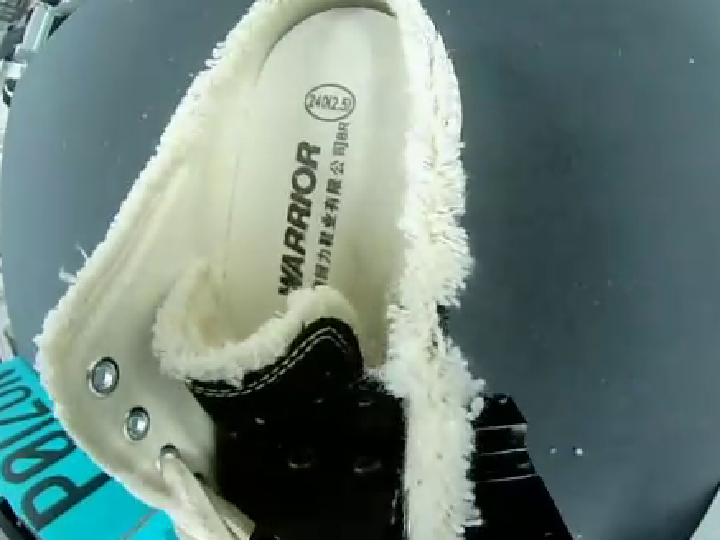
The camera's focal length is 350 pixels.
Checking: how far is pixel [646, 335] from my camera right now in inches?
4.2 inches
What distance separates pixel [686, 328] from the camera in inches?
3.9 inches
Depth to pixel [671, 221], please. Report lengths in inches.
3.8 inches
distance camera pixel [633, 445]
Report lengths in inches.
4.5 inches
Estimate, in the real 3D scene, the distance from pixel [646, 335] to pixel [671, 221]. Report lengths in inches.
1.9 inches
